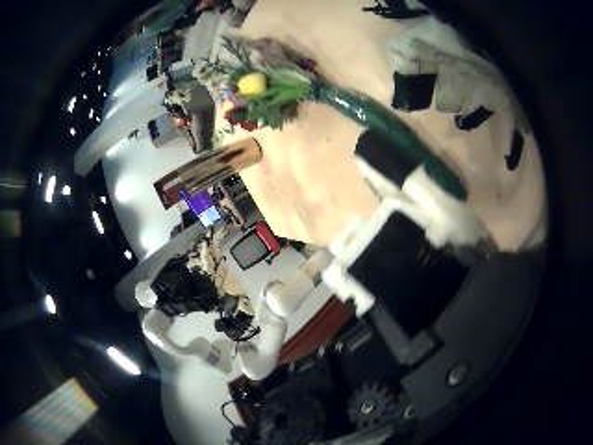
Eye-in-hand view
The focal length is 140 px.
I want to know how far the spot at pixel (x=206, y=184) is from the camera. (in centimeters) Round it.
About 39 centimeters from the camera.
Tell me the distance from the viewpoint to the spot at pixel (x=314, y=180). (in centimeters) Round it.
About 36 centimeters.
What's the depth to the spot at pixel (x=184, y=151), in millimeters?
Estimated at 3108 millimeters.
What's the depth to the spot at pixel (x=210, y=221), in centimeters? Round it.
Its depth is about 195 centimeters.
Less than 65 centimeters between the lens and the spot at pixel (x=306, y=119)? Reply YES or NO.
YES
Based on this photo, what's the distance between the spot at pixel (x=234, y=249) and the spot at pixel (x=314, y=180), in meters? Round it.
Best guess: 1.92 meters.
